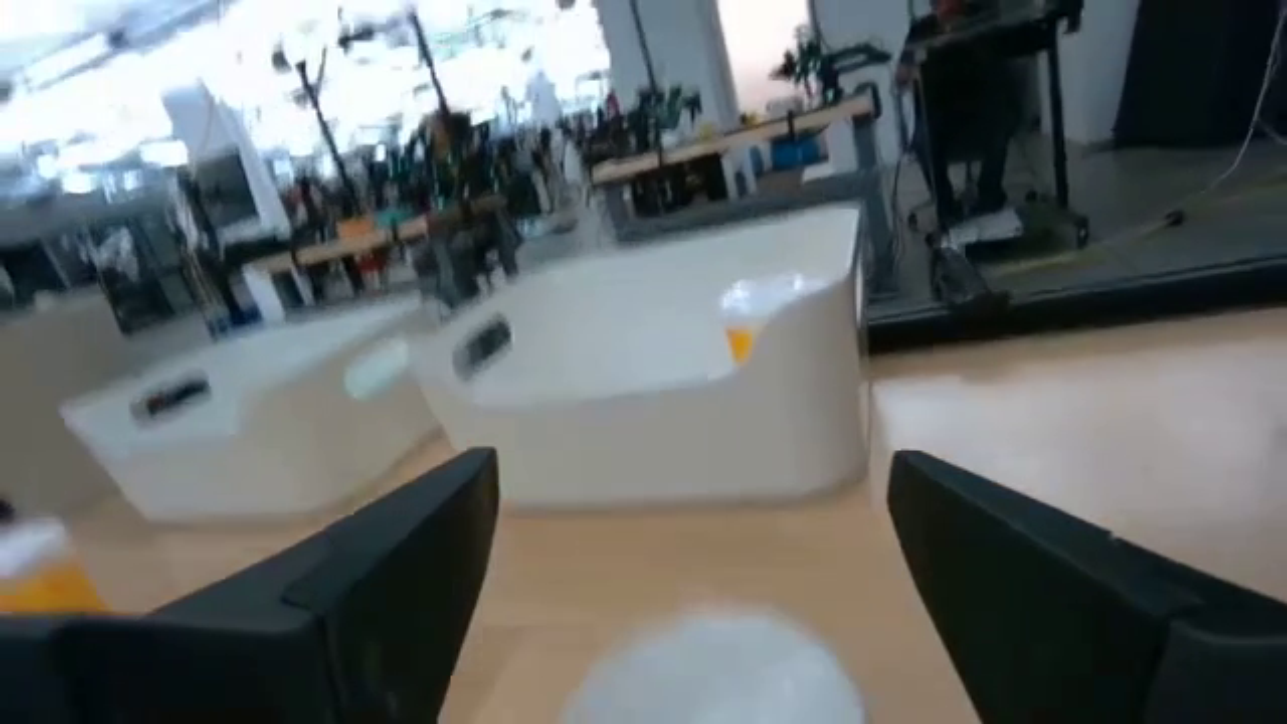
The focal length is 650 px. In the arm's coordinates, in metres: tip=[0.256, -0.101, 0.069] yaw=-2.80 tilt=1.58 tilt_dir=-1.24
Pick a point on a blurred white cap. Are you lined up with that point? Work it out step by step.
Blurred white cap: at (708, 674)
Where the gripper would land if lowered straight down: below the picture
Error right in the picture ~ -0.020 m
Error up in the picture ~ 0.048 m
Picture right, in the arm's axes = (cos(yaw), sin(yaw)) = (cos(-2.80), sin(-2.80)) = (-0.942, -0.335)
Picture up, in the arm's axes = (-sin(yaw), cos(yaw)) = (0.335, -0.942)
Move = error right * picture right + error up * picture up = -0.020 * (-0.942, -0.335) + 0.048 * (0.335, -0.942) = (0.035, -0.039) m
Goal = tip + move = (0.256, -0.101) + (0.035, -0.039) = (0.291, -0.140) m
Length of the move = sqrt(0.035**2 + (-0.039)**2) = 0.052 m
Lined up (within 0.02 m)? 0.052 >= 0.02, so no
